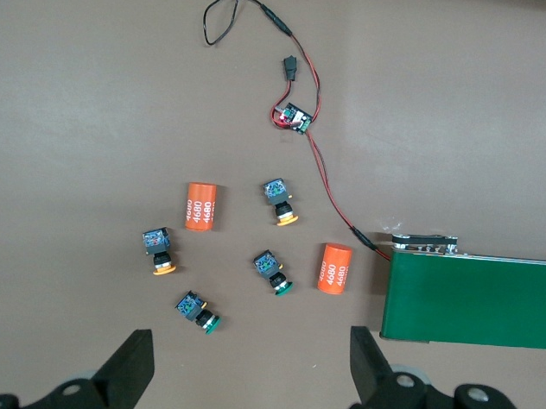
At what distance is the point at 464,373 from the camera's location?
2.088ft

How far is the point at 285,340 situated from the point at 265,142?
36.9 centimetres

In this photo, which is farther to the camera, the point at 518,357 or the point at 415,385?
the point at 518,357

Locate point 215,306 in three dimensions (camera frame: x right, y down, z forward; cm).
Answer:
(-10.7, 19.1, 62.0)

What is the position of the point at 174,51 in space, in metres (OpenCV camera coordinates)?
(-0.168, -0.260, 0.568)

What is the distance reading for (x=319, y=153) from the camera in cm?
59.0

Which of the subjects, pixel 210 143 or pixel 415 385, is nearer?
pixel 415 385

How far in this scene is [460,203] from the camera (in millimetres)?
601

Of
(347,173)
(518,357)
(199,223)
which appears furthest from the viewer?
(518,357)

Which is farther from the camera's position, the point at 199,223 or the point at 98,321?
the point at 98,321

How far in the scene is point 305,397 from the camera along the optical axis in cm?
63.9

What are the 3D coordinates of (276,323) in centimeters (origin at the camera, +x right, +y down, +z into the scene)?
(0.7, 22.3, 62.4)

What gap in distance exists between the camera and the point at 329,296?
62.0 cm

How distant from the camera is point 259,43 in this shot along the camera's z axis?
1.865ft

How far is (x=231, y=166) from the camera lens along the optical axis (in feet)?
1.943

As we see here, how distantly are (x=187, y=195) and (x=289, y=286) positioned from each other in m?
0.242

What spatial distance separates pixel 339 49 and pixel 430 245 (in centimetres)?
36.6

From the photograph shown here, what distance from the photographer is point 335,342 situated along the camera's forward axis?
0.629 metres

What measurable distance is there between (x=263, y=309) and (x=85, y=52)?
547 mm

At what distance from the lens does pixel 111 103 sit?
1.890ft

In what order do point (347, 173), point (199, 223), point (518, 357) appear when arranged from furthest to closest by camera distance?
point (518, 357) > point (347, 173) > point (199, 223)

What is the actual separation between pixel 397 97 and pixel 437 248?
0.881ft

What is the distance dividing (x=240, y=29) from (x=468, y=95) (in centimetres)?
41.0
